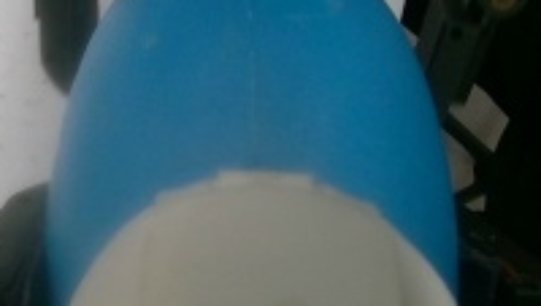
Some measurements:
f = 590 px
**Question:** Please report the distance between the lens and the spot at (166, 182). [inches] No need to be exact.
**Answer:** From where the picture was taken, the spot at (166, 182) is about 3 in away.

**Question:** Is the camera more than 70 in away from the spot at (477, 106)?
**Answer:** no

**Question:** does the camera sit more than 1 in from the spot at (177, 74)
**Answer:** yes

**Question:** What distance separates the spot at (12, 55) from the camera in inches? No need to be exact.
**Answer:** Relative to the camera, the spot at (12, 55) sits at a depth of 12 in.

**Question:** In this picture, how far from the camera is the spot at (358, 74) in inches? No need to be exact.
**Answer:** The spot at (358, 74) is at a depth of 3 in.

